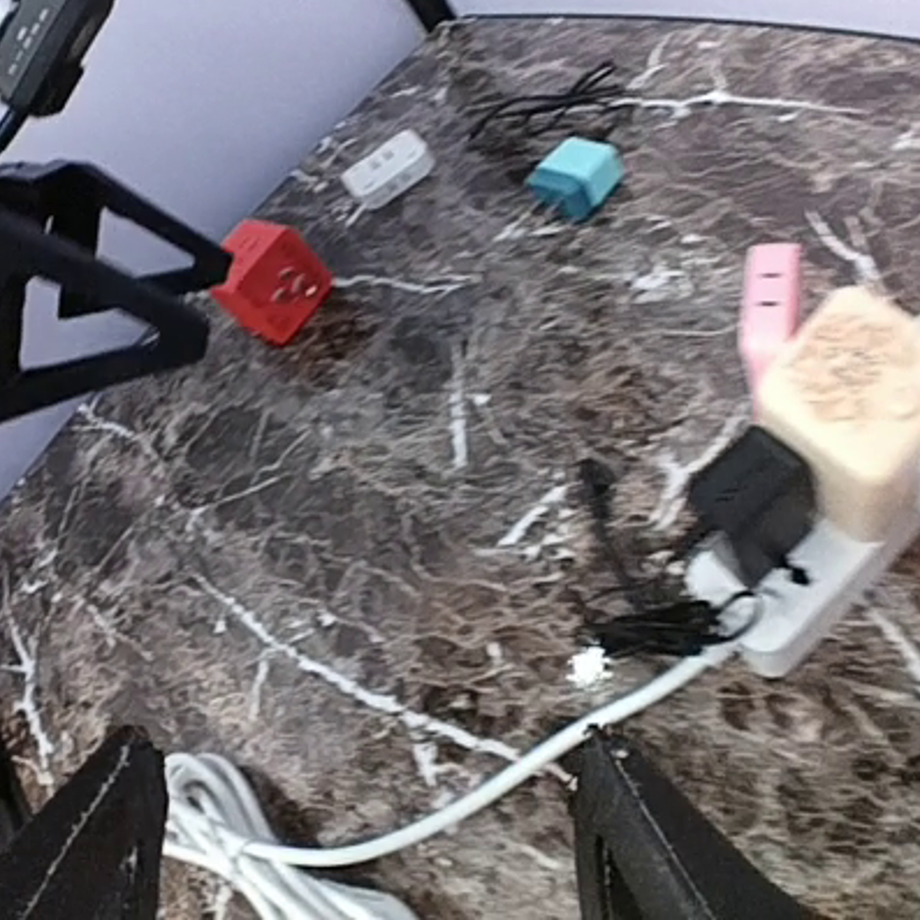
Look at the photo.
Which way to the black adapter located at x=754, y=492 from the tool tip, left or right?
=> right
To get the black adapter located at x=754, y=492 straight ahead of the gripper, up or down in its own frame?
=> down
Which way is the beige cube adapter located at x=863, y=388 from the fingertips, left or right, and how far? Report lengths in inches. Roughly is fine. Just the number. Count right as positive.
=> 6
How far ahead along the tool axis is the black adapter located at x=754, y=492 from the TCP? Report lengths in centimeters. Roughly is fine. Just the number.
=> 13
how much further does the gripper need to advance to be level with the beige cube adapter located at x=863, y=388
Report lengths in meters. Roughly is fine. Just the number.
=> 0.13
